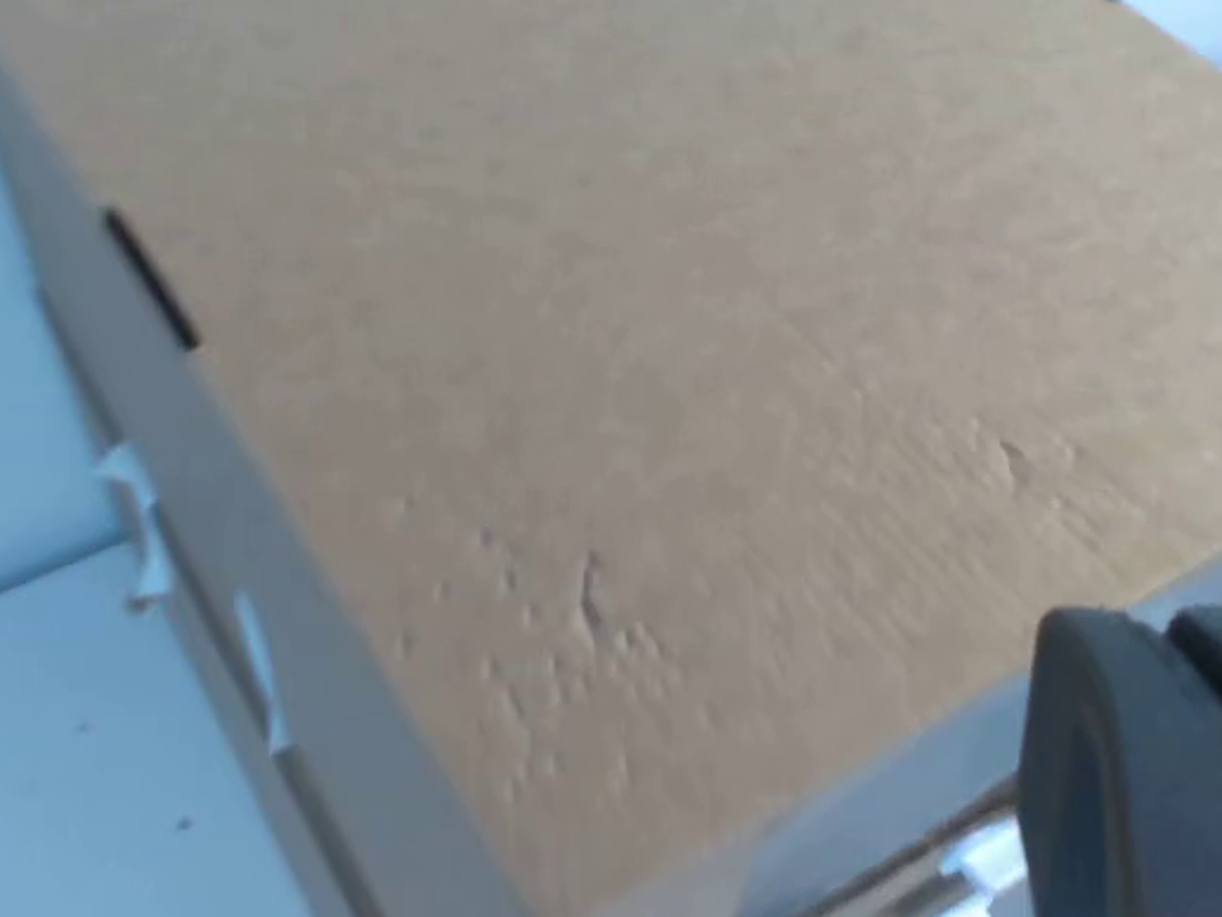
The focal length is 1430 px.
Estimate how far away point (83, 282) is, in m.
0.397
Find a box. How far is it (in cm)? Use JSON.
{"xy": [655, 289], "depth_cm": 32.5}
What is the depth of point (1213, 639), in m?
0.106
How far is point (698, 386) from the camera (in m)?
0.306
